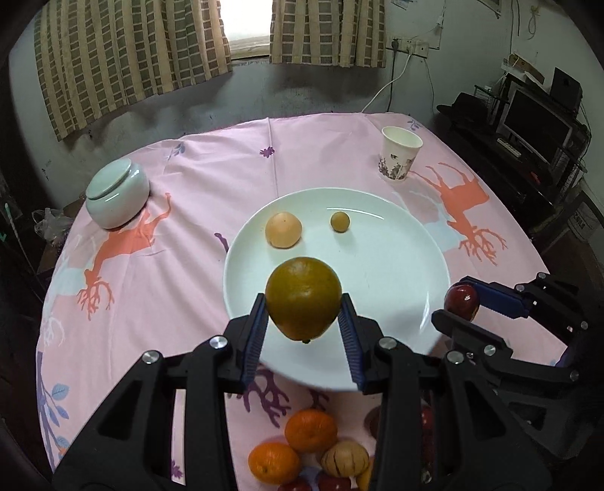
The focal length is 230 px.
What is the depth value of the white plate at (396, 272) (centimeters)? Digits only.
26.6

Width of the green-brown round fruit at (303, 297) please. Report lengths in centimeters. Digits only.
3.8

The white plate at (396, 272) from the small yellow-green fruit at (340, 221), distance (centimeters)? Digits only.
9.6

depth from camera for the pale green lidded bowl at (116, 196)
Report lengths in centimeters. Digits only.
28.9

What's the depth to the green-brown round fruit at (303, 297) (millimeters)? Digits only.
99

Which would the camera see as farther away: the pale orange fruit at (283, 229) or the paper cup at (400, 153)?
paper cup

